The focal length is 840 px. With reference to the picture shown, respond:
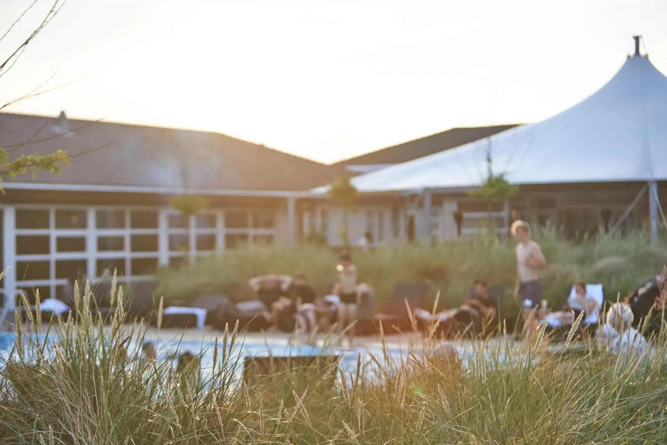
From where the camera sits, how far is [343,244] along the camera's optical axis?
24828 mm

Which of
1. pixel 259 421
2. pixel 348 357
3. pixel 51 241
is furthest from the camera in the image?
pixel 51 241

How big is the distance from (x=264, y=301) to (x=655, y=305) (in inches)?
391

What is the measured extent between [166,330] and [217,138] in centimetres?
1652

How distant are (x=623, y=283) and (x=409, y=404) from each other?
9607 millimetres

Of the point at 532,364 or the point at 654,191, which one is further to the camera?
the point at 654,191

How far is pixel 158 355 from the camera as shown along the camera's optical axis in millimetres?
4023

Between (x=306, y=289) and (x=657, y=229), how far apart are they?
619cm

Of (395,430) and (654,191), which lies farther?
(654,191)

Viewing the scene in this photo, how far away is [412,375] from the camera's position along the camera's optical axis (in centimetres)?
381

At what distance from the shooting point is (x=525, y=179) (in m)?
15.4

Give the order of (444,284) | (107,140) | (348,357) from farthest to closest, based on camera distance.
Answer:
(107,140) → (444,284) → (348,357)

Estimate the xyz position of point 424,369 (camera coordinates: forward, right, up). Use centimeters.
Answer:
(339, 37, -59)

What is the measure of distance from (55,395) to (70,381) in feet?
0.33

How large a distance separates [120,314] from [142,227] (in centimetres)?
1792

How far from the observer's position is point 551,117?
16.9 m

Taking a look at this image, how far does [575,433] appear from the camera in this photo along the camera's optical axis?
119 inches

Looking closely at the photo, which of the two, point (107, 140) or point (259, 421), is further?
point (107, 140)

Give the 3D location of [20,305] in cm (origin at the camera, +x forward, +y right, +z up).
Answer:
(362, -135, -36)

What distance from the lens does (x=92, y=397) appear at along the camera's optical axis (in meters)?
3.20

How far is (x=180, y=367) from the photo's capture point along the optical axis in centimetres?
393

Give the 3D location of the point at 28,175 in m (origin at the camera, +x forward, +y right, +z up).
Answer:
(18.78, -6.81, 1.04)

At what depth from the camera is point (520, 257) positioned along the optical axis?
31.3ft
